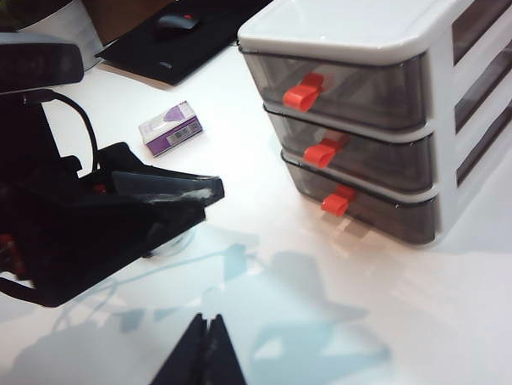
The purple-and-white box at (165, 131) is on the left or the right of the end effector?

left

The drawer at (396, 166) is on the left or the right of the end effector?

right

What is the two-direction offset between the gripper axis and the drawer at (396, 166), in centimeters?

9.8 centimeters to the right; 3.5 centimeters down

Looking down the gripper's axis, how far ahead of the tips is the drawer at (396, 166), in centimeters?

approximately 14.6 centimeters

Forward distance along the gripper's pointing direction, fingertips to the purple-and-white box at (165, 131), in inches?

approximately 15.1 inches

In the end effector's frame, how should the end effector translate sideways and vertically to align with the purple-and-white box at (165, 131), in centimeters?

10.1 centimeters to the left; 12.0 centimeters down

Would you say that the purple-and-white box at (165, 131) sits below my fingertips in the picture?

no

